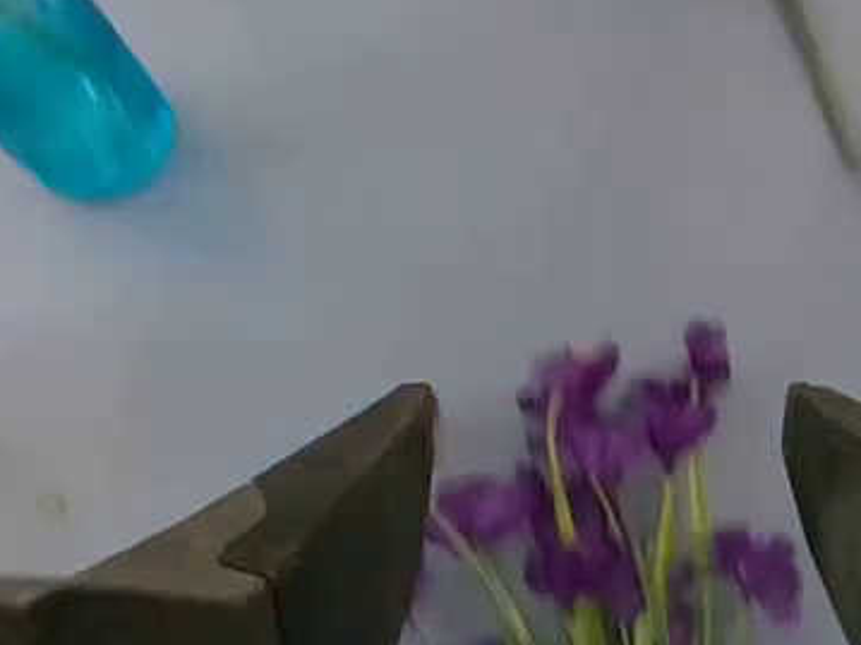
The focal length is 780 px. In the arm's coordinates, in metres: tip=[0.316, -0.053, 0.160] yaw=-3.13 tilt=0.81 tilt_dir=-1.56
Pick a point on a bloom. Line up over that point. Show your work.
Bloom: at (605, 538)
Spot straight below the gripper: (576, 549)
Gap right in the picture ≈ 0.010 m
Gap up in the picture ≈ 0.004 m
Picture right, in the arm's axes = (cos(yaw), sin(yaw)) = (cos(-3.13), sin(-3.13)) = (-1.000, -0.012)
Picture up, in the arm's axes = (-sin(yaw), cos(yaw)) = (0.012, -1.000)
Move = gap right × picture right + gap up × picture up = 0.010 × (-1.000, -0.012) + 0.004 × (0.012, -1.000) = (-0.010, -0.004) m
Target = tip + move = (0.316, -0.053) + (-0.010, -0.004) = (0.306, -0.057) m
Distance to move = √((-0.010)² + (-0.004)²) = 0.011 m
Already lined up (within 0.02 m)? 0.011 < 0.02, so yes
